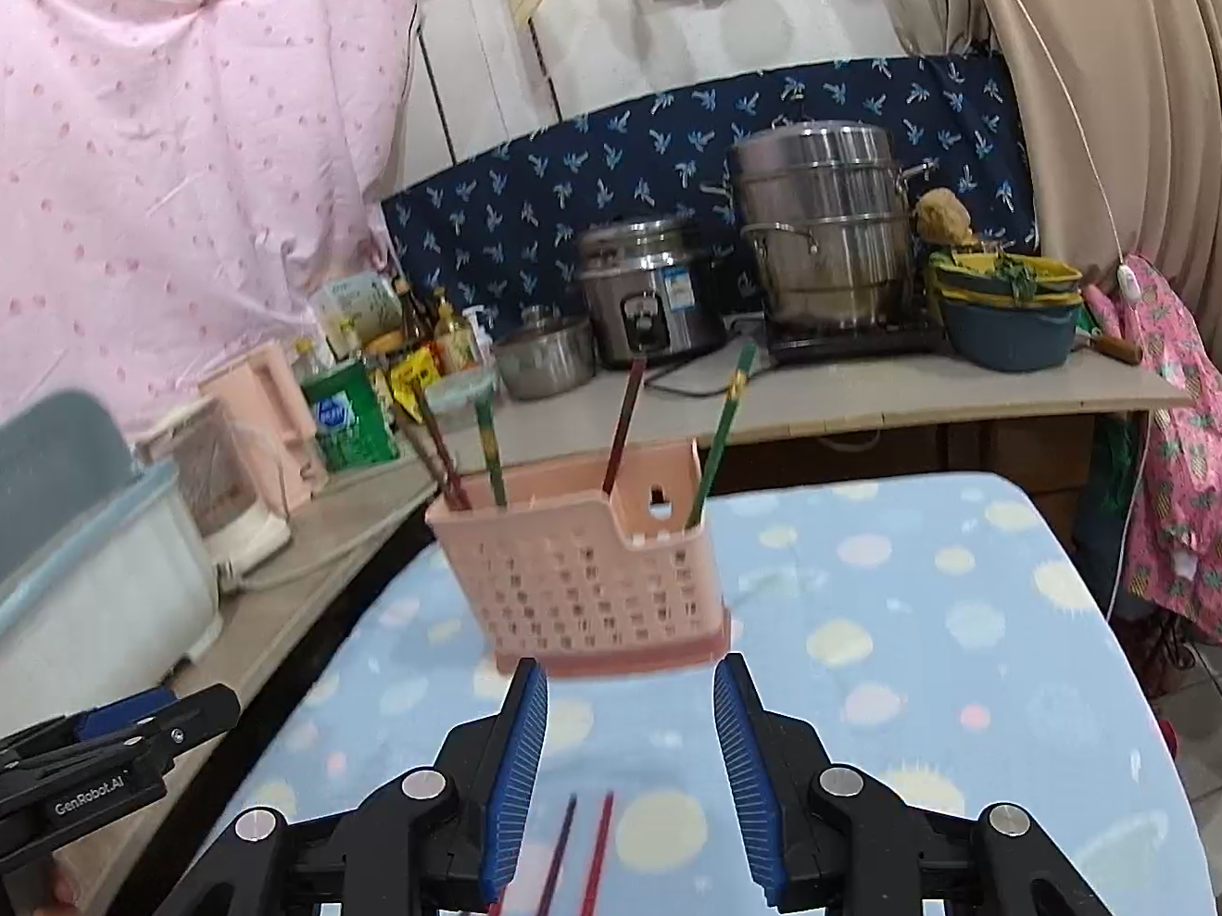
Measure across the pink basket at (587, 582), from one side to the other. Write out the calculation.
Real size ≈ 15.8 cm
Edge pixels: (558, 460), (596, 674)
Apparent size = √((596 - 558)² + (674 - 460)²) = 217 px
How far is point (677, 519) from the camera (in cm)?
40.9
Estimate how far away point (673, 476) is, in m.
0.394
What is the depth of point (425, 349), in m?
1.057
